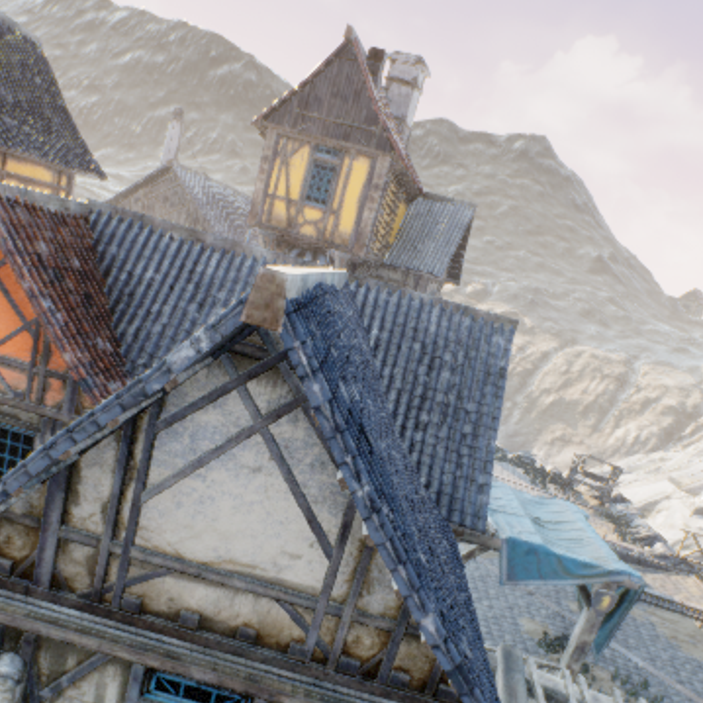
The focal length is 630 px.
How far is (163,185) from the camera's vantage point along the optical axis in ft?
105

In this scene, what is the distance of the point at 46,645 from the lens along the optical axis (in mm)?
4624

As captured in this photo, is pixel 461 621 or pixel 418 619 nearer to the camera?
pixel 418 619

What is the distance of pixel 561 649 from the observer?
1316cm

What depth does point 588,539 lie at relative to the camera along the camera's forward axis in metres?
11.2

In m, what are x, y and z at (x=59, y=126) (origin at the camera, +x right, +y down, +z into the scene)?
(-7.70, -5.80, 17.15)

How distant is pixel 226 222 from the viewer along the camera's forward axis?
110ft

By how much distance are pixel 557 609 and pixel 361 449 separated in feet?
44.0

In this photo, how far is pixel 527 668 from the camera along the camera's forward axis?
21.4ft

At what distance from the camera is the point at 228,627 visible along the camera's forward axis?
15.7 feet

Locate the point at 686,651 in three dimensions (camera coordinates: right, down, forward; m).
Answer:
(8.20, 7.37, 14.82)

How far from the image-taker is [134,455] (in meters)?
4.63

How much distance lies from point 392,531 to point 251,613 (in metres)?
1.67

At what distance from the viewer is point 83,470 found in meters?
4.66

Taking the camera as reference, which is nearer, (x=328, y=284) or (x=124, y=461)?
(x=124, y=461)

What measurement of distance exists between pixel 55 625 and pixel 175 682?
1034mm

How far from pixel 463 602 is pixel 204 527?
2815 mm

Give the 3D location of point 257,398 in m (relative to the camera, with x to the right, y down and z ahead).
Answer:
(-0.69, 0.36, 4.54)

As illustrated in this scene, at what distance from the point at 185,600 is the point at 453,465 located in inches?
224

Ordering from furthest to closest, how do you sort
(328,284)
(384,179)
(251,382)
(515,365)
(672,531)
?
1. (515,365)
2. (672,531)
3. (384,179)
4. (328,284)
5. (251,382)

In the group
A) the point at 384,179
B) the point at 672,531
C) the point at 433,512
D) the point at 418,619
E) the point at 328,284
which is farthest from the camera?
the point at 672,531

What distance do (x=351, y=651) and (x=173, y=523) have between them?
5.75 feet

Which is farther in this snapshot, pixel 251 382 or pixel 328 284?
pixel 328 284
